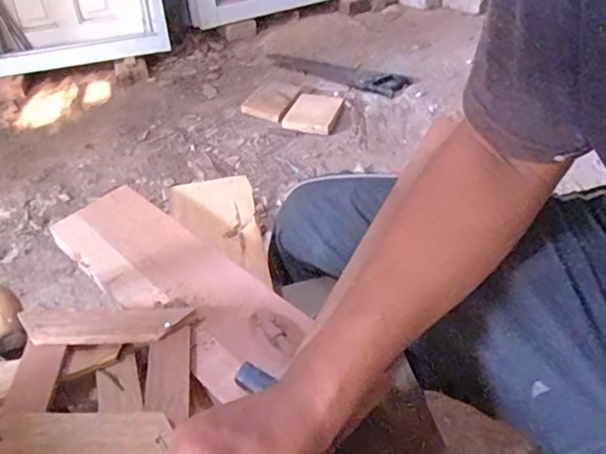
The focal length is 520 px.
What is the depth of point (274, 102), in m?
1.79
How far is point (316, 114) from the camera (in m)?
1.71
